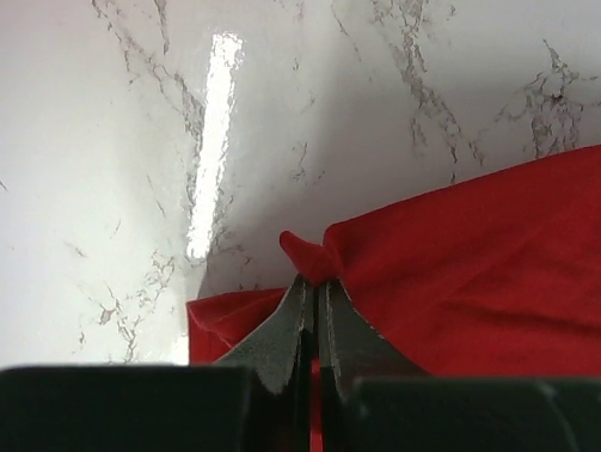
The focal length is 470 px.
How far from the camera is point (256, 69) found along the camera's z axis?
193 millimetres

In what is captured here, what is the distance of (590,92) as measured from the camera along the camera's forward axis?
0.632 feet

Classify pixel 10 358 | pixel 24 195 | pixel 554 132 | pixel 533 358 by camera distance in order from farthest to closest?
pixel 10 358, pixel 533 358, pixel 24 195, pixel 554 132

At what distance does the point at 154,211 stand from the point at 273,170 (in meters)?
0.06

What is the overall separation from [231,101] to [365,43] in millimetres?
60

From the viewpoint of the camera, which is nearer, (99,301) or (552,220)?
(552,220)

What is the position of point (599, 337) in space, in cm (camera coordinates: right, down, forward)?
(15.8, 5.9, 23.8)

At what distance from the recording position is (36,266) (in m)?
0.24

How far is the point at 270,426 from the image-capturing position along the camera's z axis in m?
0.05

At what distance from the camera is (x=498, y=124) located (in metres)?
0.20

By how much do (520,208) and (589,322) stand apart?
8.2 centimetres

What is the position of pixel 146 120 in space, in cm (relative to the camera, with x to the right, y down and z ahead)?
(-6.6, -4.6, 20.4)

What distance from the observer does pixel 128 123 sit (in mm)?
205

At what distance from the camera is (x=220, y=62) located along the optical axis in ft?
0.63

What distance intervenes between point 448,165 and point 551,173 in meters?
0.04

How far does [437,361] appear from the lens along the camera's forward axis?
243mm

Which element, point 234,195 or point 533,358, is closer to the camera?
point 234,195

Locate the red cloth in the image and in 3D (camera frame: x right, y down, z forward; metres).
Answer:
[507,258], at (0.099, 0.016, 0.219)
